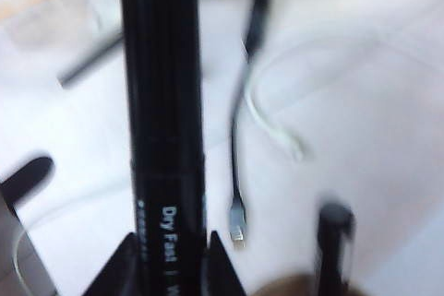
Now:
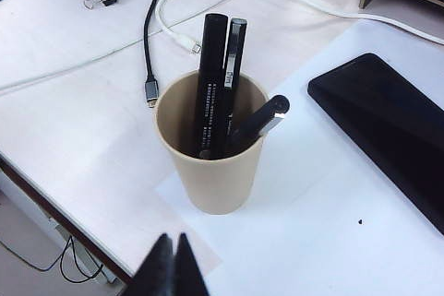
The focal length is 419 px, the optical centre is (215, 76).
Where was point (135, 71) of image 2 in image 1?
[219, 186]
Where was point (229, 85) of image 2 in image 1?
out of view
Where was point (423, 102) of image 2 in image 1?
out of view
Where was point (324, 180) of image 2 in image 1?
out of view
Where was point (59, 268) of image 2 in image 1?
out of view
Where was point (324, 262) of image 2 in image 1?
out of view
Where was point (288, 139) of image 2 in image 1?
out of view
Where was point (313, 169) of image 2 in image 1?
out of view
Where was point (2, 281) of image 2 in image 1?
out of view
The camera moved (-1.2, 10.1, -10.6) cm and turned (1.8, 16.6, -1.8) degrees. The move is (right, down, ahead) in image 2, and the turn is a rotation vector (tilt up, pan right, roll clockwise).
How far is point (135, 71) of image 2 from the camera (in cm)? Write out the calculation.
In image 1: (219, 186)
Lens distortion: small
Corrected for the turn = (219, 186) rotated by (-1.8, -16.6, 1.8) degrees = (90, 203)
Shift in y = 203 - 71 = 132 px
Pixels from centre = 203 - 76 = 127 px
Depth = (focal length * move down - pixels from centre * move ahead) / shift = (419 * 10.1 - 127 * (-10.6)) / 132 = (4231.9 - (-1346.2)) / 132 = 5578.1 / 132 = 42.3 cm
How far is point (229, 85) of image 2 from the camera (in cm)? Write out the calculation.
In image 1: out of view, so can't triangulate
Depth by eye: about 27.8 cm
